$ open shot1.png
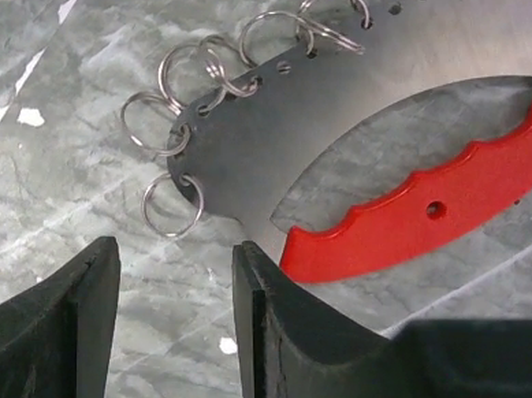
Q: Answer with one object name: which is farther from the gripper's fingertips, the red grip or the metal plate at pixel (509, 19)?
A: the metal plate
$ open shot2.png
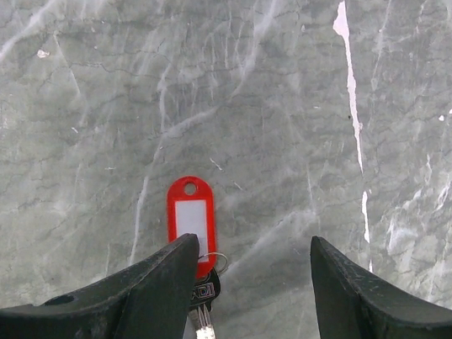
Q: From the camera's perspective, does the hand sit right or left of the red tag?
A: right
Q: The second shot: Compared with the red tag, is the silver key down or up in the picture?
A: down
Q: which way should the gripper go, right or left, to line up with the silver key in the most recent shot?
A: left
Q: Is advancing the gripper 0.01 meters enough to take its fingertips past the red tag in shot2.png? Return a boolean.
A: false
